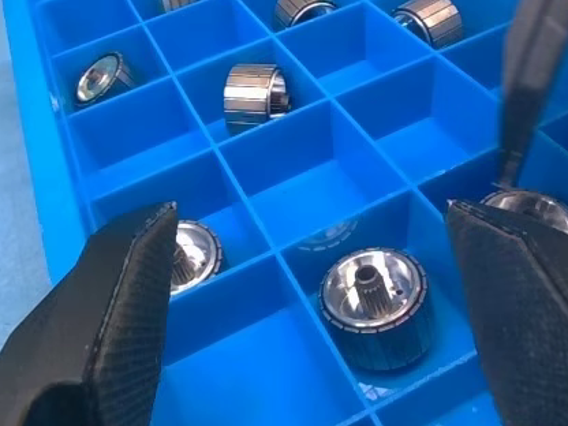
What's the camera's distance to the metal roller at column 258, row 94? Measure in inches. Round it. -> 9 in
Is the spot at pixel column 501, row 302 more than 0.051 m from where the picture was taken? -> yes
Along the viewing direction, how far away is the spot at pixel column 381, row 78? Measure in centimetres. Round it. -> 23 cm
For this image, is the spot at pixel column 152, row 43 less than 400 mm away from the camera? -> yes
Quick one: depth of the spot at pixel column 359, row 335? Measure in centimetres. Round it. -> 17 cm
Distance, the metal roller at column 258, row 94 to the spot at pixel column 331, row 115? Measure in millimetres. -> 36 mm
